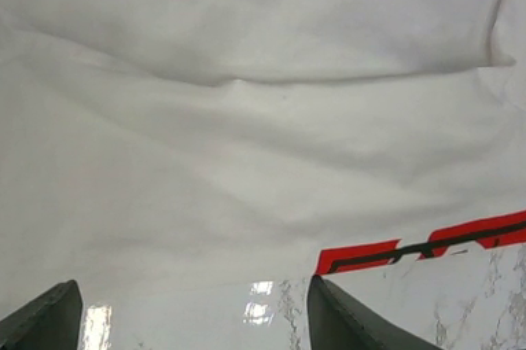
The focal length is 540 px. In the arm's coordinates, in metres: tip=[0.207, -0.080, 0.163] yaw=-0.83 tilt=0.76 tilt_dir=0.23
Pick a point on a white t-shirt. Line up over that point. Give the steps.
White t-shirt: pixel (231, 153)
Spot straight below the gripper: (71, 196)
Offset right in the image ≈ 0.095 m
Offset up in the image ≈ 0.018 m
Image right, in the arm's axes = (cos(yaw), sin(yaw)) = (cos(-0.83), sin(-0.83)) = (0.675, -0.738)
Image up, in the arm's axes = (-sin(yaw), cos(yaw)) = (0.738, 0.675)
Move = offset right × image right + offset up × image up = 0.095 × (0.675, -0.738) + 0.018 × (0.738, 0.675) = (0.077, -0.058) m
Target = tip + move = (0.207, -0.080) + (0.077, -0.058) = (0.284, -0.138) m
Length of the move = √(0.077² + (-0.058)²) = 0.096 m
Lined up before moving (within 0.02 m)? 0.096 ≥ 0.02, so no
